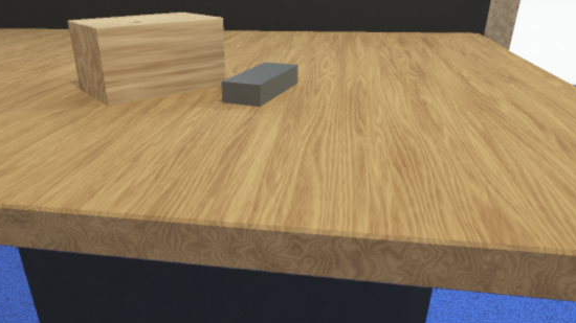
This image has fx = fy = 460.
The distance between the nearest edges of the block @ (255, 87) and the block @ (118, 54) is 31 millimeters.
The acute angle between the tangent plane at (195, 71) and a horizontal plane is 90 deg.
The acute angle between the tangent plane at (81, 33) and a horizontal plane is 90 deg.
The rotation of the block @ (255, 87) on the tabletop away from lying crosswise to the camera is 69 deg.
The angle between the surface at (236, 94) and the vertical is 0 deg.
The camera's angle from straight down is 68 deg.
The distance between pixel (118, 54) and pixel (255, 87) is 134 millimeters.
